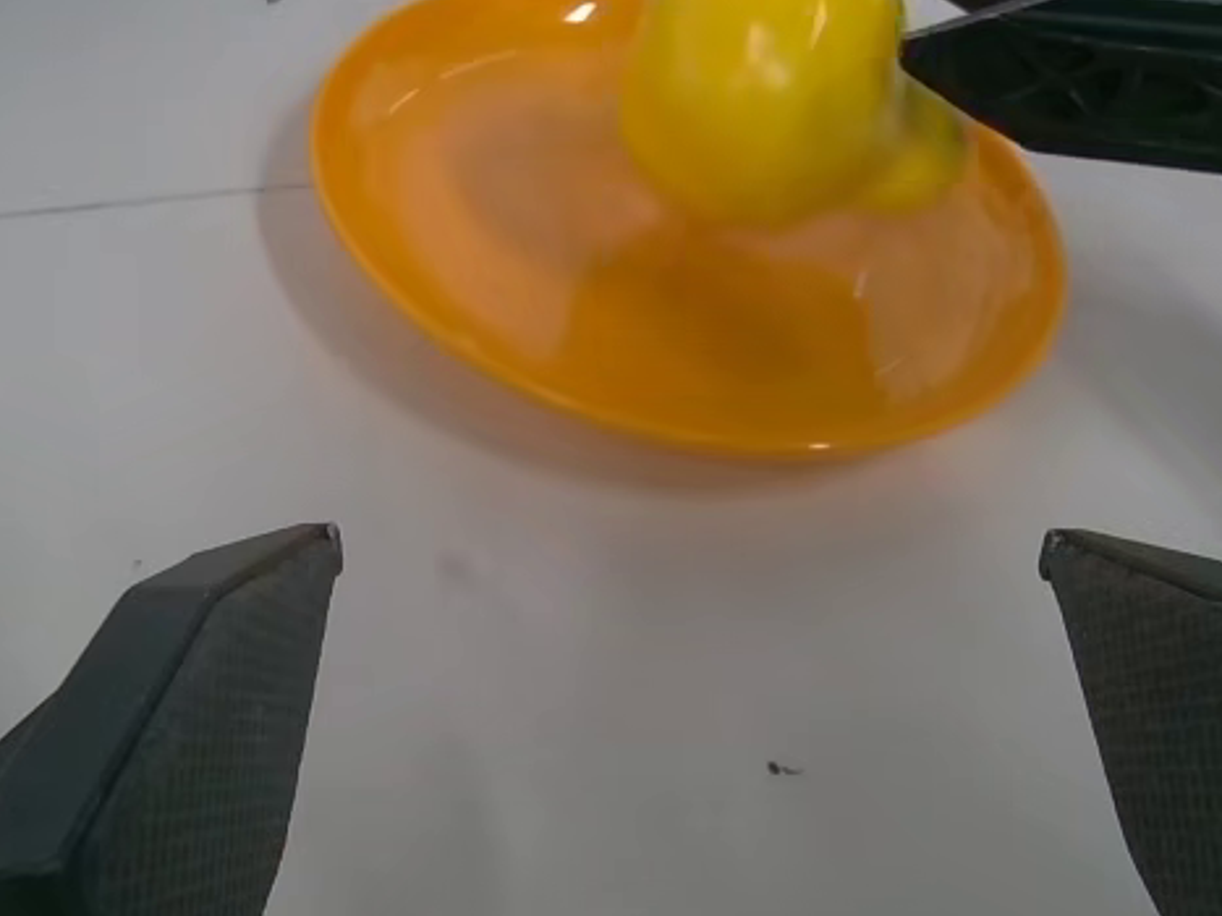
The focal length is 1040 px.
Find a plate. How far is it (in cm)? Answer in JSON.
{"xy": [477, 176], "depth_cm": 27.1}
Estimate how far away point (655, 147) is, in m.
0.214
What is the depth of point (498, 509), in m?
0.212
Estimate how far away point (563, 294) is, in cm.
25.0
